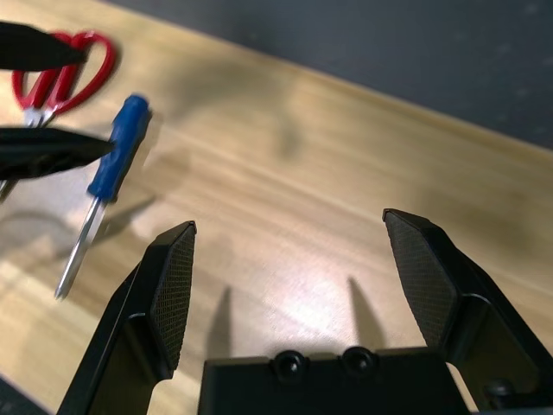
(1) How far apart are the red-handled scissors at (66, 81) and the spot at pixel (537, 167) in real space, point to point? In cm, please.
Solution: Going straight from the red-handled scissors at (66, 81) to the spot at pixel (537, 167) covers 37.4 centimeters.
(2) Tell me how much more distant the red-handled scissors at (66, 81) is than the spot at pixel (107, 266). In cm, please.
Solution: The range offset of the red-handled scissors at (66, 81) beyond the spot at pixel (107, 266) is 5.3 centimeters.
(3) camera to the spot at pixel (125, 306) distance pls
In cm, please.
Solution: The distance between the lens and the spot at pixel (125, 306) is 8.1 centimeters.
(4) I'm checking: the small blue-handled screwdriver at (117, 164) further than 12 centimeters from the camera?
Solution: Yes.
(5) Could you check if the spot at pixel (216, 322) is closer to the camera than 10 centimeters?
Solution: No.
